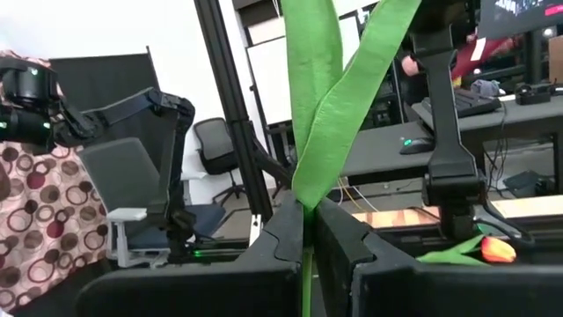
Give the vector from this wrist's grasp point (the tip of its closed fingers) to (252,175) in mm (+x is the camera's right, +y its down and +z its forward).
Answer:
(-79, 16, 455)

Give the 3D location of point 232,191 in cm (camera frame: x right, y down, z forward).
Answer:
(-68.6, 42.6, 363.8)

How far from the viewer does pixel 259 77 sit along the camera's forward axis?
3026mm

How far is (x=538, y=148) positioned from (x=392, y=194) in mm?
1486

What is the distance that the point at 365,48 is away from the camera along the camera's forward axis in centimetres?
9.2

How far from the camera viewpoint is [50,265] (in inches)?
64.14

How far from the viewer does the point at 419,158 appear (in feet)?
2.706

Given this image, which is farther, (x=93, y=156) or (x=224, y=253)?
(x=93, y=156)

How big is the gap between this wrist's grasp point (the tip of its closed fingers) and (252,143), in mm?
447

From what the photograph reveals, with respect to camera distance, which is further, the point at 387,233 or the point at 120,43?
the point at 120,43

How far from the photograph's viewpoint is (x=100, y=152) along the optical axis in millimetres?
1732

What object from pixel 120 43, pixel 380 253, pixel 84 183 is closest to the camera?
pixel 380 253

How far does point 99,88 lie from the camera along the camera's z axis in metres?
1.891

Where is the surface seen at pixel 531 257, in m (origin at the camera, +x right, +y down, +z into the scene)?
(0.376, 0.153, 0.432)

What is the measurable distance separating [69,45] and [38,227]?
1187mm

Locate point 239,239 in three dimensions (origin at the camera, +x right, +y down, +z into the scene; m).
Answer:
(-0.114, 0.198, 0.695)

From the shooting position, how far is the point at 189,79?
2.848m

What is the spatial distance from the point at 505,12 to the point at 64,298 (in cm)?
251.6

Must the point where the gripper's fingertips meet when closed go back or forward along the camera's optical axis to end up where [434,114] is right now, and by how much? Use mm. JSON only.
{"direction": "forward", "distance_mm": 360}

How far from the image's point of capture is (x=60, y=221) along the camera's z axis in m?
1.711

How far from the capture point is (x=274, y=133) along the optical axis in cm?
337.1

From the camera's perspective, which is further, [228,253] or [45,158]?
[45,158]

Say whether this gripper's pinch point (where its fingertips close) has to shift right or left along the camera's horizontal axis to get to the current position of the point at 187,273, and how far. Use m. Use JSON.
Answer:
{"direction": "left", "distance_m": 0.022}

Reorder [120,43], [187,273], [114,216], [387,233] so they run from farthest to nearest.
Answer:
[120,43] → [114,216] → [387,233] → [187,273]

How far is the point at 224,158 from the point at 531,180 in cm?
303.2

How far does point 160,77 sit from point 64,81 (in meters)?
0.854

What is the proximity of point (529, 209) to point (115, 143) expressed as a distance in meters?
2.074
